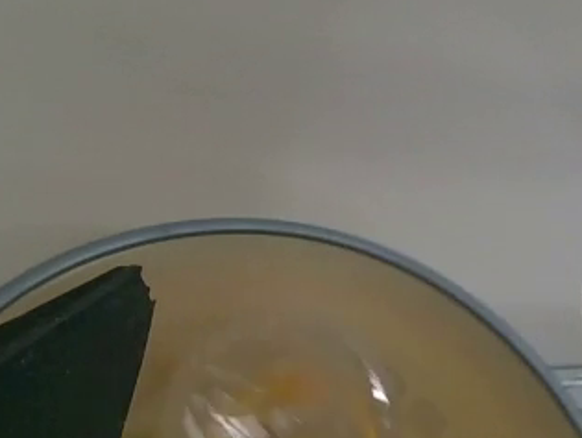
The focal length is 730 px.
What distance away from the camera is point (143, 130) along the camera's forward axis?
13.60 inches

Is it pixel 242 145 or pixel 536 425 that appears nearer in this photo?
pixel 536 425

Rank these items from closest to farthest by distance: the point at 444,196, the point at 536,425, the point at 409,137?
the point at 536,425, the point at 409,137, the point at 444,196

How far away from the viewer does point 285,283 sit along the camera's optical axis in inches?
11.57

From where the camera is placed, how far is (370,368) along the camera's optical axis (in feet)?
1.051

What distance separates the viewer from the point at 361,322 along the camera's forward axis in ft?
0.995

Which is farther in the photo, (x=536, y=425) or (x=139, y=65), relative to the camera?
(x=139, y=65)

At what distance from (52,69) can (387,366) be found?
188 millimetres

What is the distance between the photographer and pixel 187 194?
1.256ft

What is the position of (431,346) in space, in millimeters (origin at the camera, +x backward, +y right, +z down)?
(-292, 57, 52)

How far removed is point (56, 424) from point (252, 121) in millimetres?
247

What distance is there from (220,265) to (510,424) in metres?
0.128

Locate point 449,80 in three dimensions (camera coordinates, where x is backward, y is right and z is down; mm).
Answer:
(-346, 78, -68)

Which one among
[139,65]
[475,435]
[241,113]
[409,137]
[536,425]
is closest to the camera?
[536,425]

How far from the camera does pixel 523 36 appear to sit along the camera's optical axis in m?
0.330

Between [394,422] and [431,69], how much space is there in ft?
0.544

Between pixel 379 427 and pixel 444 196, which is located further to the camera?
pixel 444 196

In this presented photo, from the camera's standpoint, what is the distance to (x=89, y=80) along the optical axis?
1.050 ft

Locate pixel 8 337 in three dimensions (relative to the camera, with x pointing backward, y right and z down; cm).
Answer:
(-11.2, -4.1, 1.7)

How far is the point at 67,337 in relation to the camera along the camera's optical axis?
120 millimetres

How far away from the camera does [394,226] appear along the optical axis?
42.7 cm

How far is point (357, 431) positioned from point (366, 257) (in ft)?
0.361

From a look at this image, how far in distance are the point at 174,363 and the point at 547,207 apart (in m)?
0.247
